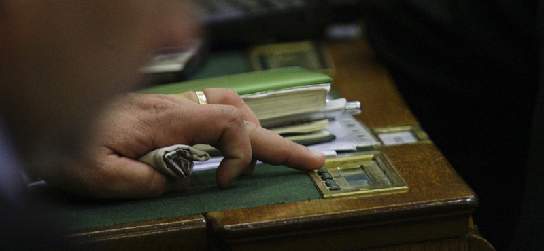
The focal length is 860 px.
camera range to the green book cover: 86cm.
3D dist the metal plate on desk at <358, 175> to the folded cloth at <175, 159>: 17cm.
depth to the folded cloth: 70cm.
